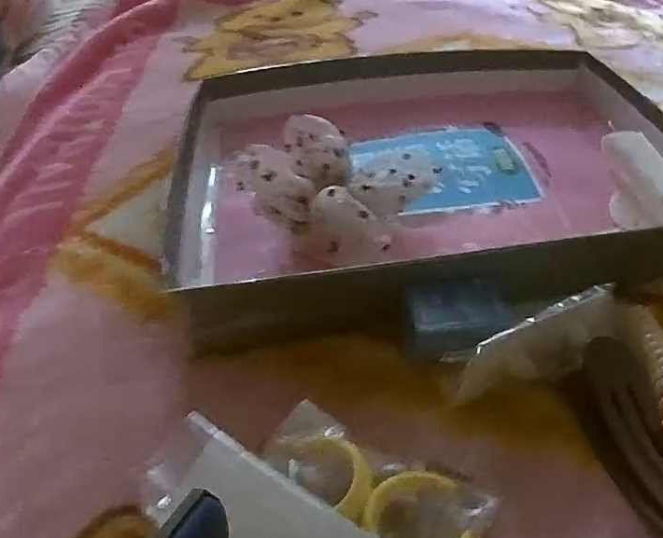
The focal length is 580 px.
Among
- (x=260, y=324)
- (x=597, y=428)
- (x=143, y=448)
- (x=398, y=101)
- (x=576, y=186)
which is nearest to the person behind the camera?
(x=597, y=428)

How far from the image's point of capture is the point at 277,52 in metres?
0.516

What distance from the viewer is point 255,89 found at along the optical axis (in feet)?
1.334

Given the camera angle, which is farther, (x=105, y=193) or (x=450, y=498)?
(x=105, y=193)

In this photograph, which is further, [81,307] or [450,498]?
[81,307]

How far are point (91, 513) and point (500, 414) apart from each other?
0.551 ft

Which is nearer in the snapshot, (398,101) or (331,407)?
(331,407)

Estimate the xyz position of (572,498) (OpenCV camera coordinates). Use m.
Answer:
(0.084, 0.081, 0.179)

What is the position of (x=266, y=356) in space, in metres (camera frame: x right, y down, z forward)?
(-0.029, 0.037, 0.249)

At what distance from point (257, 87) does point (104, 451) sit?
279mm

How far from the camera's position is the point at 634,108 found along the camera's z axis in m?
0.359

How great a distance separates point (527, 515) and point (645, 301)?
139 mm

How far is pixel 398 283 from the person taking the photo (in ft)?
0.780

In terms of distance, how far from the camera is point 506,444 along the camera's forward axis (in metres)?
0.201

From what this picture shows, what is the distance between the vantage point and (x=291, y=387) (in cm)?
23.5

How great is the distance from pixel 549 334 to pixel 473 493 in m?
0.065

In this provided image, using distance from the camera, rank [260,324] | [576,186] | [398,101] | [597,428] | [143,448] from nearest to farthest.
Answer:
[597,428], [143,448], [260,324], [576,186], [398,101]

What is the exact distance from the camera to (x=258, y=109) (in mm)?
413

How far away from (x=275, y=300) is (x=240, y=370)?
3.5 centimetres

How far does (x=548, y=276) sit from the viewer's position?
0.250 metres

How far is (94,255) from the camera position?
325 millimetres

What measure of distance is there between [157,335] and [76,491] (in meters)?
0.086

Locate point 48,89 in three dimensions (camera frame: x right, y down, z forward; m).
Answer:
(-0.287, -0.181, 0.505)
